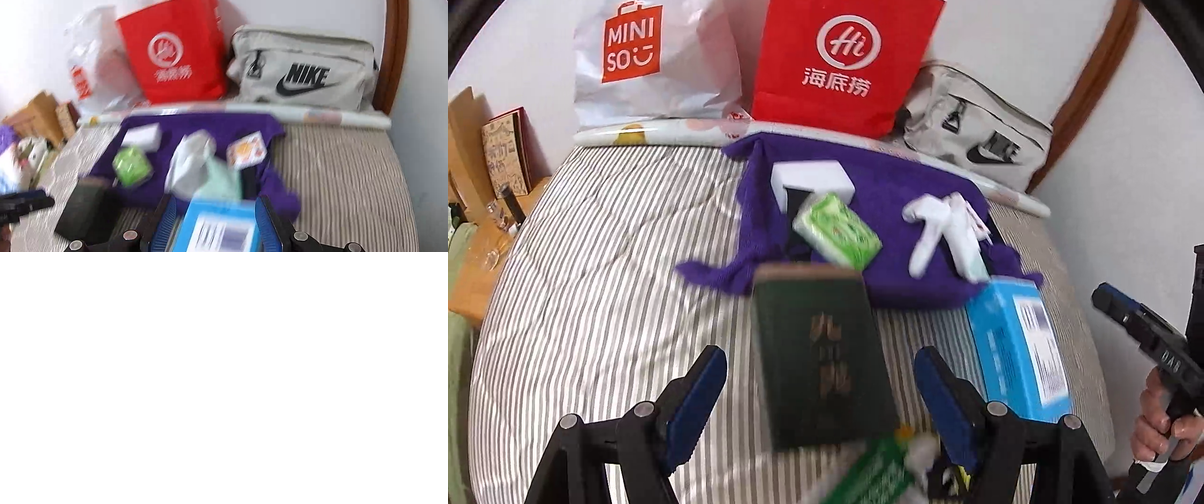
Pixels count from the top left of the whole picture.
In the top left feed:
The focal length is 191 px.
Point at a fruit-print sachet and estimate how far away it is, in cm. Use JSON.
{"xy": [247, 150], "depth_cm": 32.3}
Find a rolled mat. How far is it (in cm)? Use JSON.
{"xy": [320, 118], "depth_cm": 34.1}
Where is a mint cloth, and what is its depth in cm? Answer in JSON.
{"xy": [223, 178], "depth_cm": 27.4}
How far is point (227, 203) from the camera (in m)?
0.214
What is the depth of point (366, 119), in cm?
31.2
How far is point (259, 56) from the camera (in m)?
0.360
